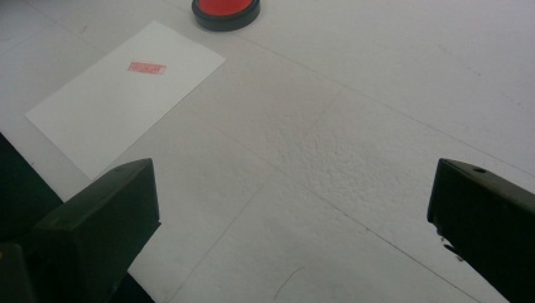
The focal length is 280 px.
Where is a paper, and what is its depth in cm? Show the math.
Position in the image: (95, 116)
Opposite edges: (59, 147), (181, 37)
Size in the image = sqrt((181 - 59)^2 + (147 - 37)^2) = 164 px
Physical size ≈ 14.4 cm
Depth = focal length * physical size / size in the image = 280 * 14.4 / 164 = 24.6 cm
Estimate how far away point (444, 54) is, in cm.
23.1
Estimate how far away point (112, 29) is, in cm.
28.2
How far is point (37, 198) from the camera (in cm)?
19.4
